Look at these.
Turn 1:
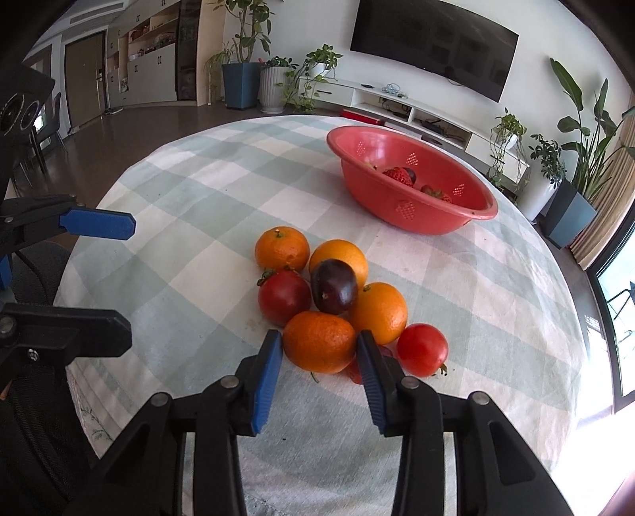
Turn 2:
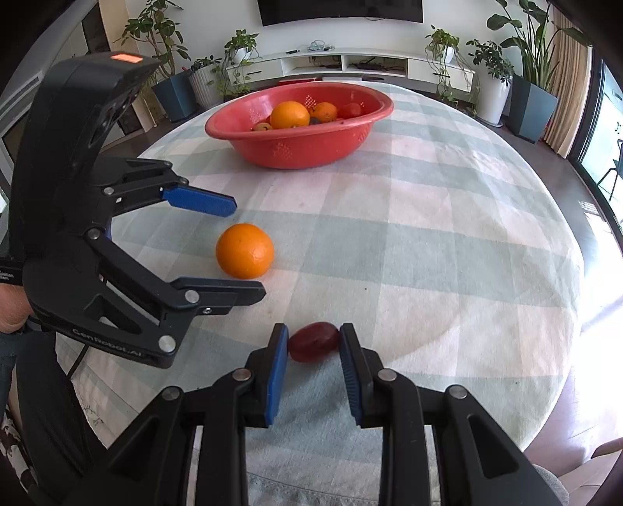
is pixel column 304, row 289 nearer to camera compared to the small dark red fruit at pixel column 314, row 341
no
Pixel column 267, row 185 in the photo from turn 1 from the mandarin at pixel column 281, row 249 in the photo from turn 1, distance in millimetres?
approximately 126mm
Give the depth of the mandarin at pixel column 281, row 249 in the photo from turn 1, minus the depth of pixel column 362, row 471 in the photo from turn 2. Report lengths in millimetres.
66mm
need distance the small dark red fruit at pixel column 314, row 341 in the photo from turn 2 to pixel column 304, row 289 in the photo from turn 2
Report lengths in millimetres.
approximately 43mm
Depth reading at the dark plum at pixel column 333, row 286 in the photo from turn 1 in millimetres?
approximately 118mm
